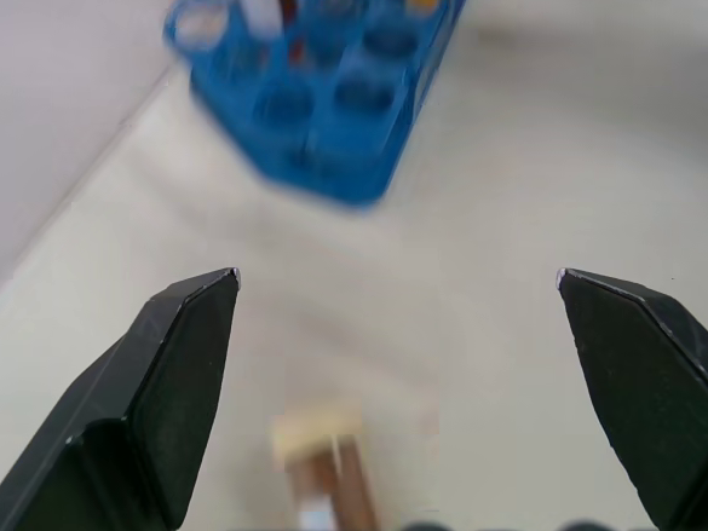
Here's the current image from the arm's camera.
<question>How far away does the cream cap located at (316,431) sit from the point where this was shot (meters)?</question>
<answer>0.186</answer>
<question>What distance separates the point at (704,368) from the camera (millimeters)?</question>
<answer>64</answer>
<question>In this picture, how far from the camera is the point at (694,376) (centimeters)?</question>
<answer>6.4</answer>
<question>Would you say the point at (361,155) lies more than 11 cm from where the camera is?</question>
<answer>yes</answer>
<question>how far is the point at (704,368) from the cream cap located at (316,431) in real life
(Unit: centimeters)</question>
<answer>14.7</answer>
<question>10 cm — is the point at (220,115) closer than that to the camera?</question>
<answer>no</answer>
